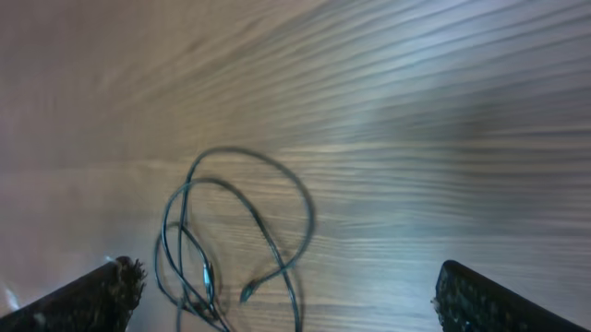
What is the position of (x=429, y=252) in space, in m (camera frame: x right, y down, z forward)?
(0.114, 0.073, 0.248)

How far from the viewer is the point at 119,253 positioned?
1.587 ft

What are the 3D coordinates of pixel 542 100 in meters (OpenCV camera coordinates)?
(0.159, -0.041, 0.189)

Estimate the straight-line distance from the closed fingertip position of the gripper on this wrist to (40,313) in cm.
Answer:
6.2

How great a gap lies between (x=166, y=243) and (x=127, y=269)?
363 mm

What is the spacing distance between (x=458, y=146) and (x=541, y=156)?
1.94 inches

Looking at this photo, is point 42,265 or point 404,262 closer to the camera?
point 404,262

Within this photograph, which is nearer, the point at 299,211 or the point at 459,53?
the point at 459,53

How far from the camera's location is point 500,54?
0.631ft

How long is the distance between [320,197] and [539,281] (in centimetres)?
17.6

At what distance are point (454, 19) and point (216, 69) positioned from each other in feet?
0.689

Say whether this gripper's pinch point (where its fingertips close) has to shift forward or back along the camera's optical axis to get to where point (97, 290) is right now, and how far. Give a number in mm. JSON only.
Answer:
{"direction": "back", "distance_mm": 22}

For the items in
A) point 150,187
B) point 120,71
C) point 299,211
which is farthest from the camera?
point 150,187

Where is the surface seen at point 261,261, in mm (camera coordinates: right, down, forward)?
(-35, 110, 341)

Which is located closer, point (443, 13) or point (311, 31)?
point (443, 13)

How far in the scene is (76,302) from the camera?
67 mm

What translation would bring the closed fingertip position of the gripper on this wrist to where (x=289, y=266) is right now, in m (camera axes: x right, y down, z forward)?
(-0.003, 0.075, 0.229)

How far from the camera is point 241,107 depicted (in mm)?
297

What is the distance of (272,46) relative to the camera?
10.40 inches

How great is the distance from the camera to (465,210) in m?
0.227

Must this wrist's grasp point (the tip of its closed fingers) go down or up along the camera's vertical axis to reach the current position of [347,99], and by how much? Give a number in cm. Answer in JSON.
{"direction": "up", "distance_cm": 8.9}

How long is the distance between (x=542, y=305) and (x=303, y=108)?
0.783 feet

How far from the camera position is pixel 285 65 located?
263 millimetres

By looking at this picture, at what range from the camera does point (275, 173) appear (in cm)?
29.9

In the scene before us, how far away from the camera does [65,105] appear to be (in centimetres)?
44.2

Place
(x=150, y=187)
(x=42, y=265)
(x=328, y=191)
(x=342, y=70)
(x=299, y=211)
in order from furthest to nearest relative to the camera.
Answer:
1. (x=42, y=265)
2. (x=150, y=187)
3. (x=299, y=211)
4. (x=328, y=191)
5. (x=342, y=70)

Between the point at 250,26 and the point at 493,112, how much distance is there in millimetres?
207
